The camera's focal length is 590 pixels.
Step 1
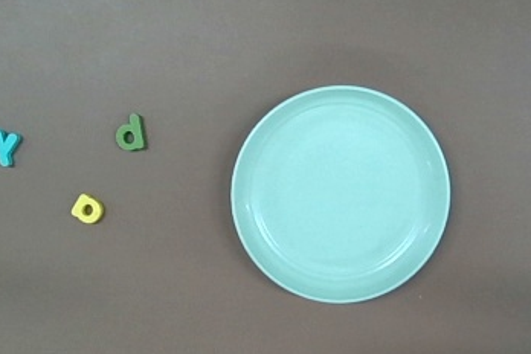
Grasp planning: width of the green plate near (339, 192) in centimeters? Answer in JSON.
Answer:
{"result_cm": 20.0}
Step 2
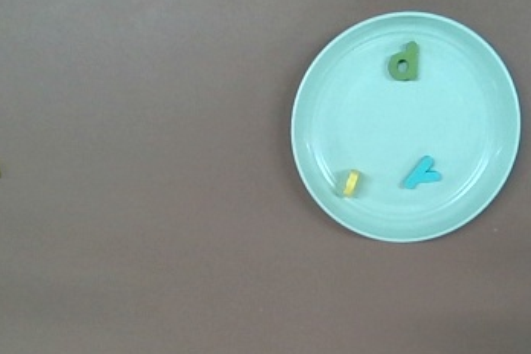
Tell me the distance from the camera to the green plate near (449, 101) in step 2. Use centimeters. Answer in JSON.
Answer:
{"result_cm": 52.4}
